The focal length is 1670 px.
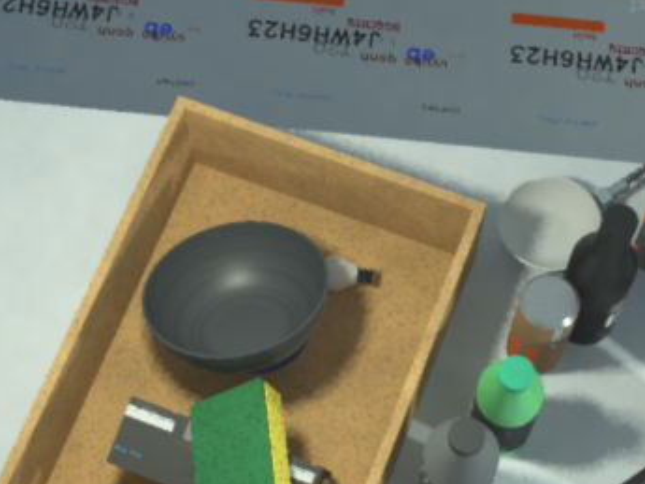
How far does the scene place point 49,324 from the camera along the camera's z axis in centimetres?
158.9

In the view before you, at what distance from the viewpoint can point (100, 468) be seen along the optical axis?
153.1 centimetres

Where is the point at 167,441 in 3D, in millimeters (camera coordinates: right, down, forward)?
(-133, 172, 1437)

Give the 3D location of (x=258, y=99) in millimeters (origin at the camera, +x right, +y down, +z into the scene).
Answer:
(-91, -203, 2405)

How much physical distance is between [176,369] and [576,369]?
0.376m

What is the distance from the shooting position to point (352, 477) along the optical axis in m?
1.525

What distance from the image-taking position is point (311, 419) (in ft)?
5.074

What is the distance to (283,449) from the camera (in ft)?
4.604

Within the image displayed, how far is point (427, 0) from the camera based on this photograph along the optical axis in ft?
8.087

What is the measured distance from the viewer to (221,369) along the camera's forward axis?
1.431 m

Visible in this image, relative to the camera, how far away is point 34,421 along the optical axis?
1.428 metres

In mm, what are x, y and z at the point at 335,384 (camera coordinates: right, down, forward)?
(12, 133, 1560)

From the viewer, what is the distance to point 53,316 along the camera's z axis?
159.1cm
